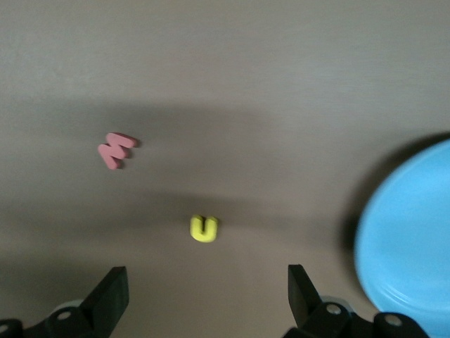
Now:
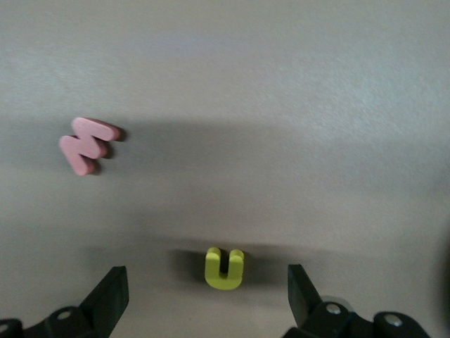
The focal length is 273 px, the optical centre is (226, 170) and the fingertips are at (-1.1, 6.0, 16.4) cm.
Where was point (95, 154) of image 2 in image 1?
[121, 156]
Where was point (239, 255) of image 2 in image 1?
[214, 221]
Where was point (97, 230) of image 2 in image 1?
[122, 205]
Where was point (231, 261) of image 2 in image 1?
[209, 224]
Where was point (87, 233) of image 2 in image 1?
[115, 207]
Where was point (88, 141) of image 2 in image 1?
[117, 148]
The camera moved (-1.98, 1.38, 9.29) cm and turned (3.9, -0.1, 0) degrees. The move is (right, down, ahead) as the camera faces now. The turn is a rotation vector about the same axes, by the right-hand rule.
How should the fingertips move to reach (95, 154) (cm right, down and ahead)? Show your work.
In image 1: (121, 156)
Lens distortion: small
Corrected for the turn = (121, 156) rotated by (-3.9, 0.1, 0) degrees = (122, 175)
Parallax in x = 122 - 95 = 27 px
Pixels from centre = 122 - 226 = -104 px
Depth = (focal length * move right - pixels from centre * move ahead) / parallax = (273 * (-1.98) - (-104) * 9.29) / 27 = (-540.54 - (-966.16)) / 27 = 425.62 / 27 = 15.8 cm
Right of the camera = (x - centre x) * depth / focal length = (95 - 226) * 15.8 / 273 = -7.6 cm
Down from the camera = (y - centre y) * depth / focal length = (154 - 170) * 15.8 / 273 = -0.9 cm
From the fingertips = (right, down, depth) - fingertips = (-7.6, -0.9, 15.8) - (-1.1, 6.0, 16.4) = (-6.5, -6.9, -0.6) cm
Would the fingertips close on that exact spot? no
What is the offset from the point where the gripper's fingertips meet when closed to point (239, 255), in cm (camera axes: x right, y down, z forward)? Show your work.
In image 1: (214, 221)
Lens distortion: small
Corrected for the turn = (214, 221) rotated by (-3.9, 0.1, 0) degrees = (214, 241)
Parallax in x = 214 - 239 = -25 px
Pixels from centre = 214 - 226 = -12 px
Depth = (focal length * move right - pixels from centre * move ahead) / parallax = (273 * (-1.98) - (-12) * 9.29) / (-25) = (-540.54 - (-111.48)) / (-25) = -429.06 / (-25) = 17.2 cm
Right of the camera = (x - centre x) * depth / focal length = (239 - 226) * 17.2 / 273 = 0.8 cm
Down from the camera = (y - centre y) * depth / focal length = (255 - 170) * 17.2 / 273 = 5.4 cm
From the fingertips = (right, down, depth) - fingertips = (0.8, 5.4, 17.2) - (-1.1, 6.0, 16.4) = (1.9, -0.6, 0.8) cm
Would the fingertips close on that exact spot? maybe
